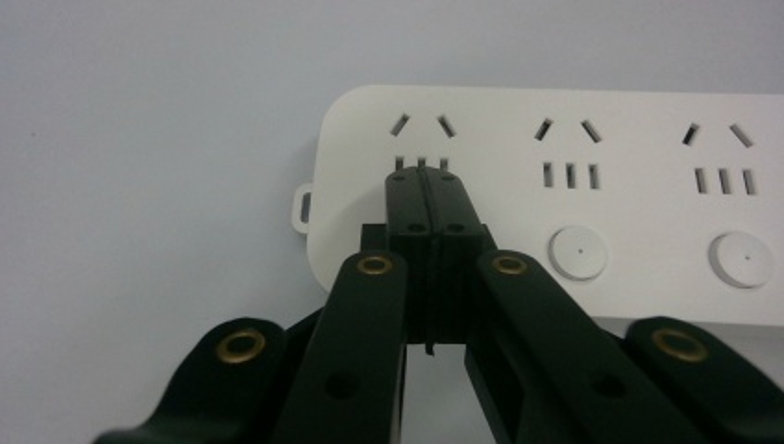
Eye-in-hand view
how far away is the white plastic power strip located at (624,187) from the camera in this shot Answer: About 11 centimeters.
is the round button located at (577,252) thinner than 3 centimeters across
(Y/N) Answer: Y.
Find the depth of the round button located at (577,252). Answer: About 11 centimeters.
